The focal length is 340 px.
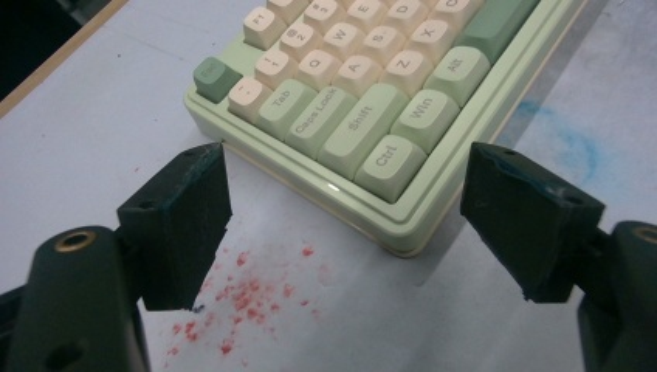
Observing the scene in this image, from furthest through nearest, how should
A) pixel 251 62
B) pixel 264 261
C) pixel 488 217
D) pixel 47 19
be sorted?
pixel 47 19 → pixel 251 62 → pixel 264 261 → pixel 488 217

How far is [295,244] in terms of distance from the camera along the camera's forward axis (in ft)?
0.486

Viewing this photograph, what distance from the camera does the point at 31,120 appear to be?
28.6 cm

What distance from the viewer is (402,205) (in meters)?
0.117

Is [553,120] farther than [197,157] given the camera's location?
Yes

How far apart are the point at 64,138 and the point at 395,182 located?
26.5 centimetres

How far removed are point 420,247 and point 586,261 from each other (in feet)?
0.194

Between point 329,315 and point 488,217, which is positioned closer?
point 488,217

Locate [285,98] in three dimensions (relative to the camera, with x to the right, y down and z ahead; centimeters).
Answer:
(-1.9, -3.8, 14.7)

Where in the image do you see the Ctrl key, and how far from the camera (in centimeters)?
[385, 154], 12.1 centimeters

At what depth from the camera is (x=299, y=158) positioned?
0.138 metres

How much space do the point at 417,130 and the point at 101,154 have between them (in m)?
0.216

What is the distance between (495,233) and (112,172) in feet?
0.730

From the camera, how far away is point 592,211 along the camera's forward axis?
0.069 metres

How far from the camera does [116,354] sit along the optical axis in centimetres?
4.7

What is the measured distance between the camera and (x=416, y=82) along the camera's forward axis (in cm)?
13.4

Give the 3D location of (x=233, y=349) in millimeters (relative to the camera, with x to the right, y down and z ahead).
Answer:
(-38, 65, 134)

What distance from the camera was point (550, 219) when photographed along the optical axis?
73 millimetres
